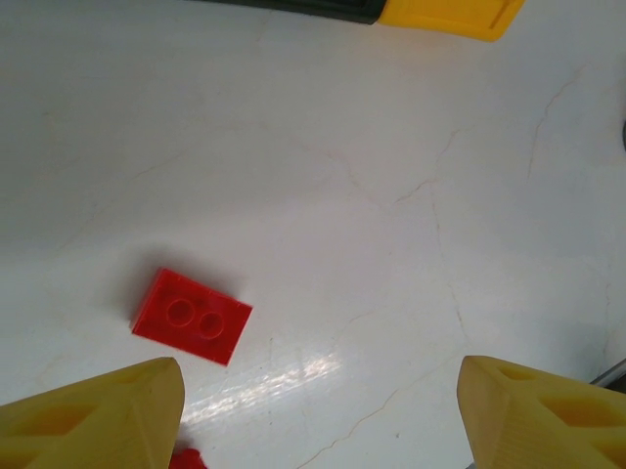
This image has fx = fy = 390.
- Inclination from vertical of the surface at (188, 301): 86°
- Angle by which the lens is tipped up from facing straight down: 29°
